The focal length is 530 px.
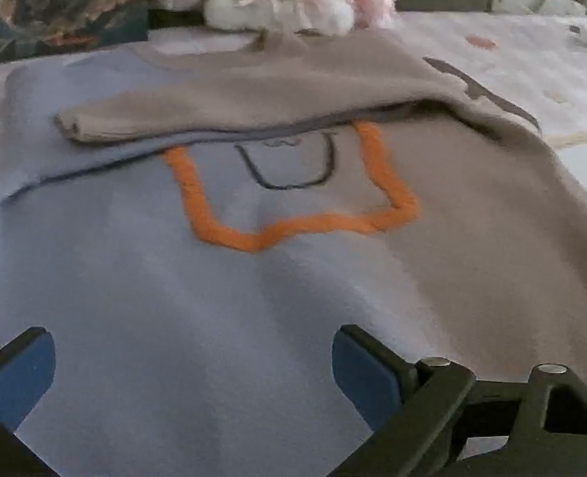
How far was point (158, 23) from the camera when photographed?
532mm

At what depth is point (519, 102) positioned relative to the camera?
44.7 centimetres

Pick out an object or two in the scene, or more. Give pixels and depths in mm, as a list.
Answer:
- sweater [207, 256]: 263 mm

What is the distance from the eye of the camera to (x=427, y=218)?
298 millimetres

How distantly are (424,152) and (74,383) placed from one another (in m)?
0.25

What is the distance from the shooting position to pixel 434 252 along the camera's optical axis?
0.28 metres

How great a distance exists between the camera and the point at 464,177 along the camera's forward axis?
1.085ft

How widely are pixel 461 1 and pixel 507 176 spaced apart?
0.45 meters

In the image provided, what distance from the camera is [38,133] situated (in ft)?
1.06

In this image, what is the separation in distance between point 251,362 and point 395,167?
0.548ft

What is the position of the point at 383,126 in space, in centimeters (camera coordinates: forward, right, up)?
(35.9, 6.3, 7.5)

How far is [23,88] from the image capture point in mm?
358

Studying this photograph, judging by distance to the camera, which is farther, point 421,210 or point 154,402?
point 421,210

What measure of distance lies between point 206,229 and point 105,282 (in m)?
0.06

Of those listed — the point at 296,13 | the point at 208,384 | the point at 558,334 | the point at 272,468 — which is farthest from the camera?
the point at 296,13

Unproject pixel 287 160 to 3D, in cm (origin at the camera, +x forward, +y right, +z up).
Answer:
(31.8, -0.3, 4.6)

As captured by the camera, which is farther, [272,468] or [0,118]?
[0,118]

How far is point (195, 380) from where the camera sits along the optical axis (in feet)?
0.69
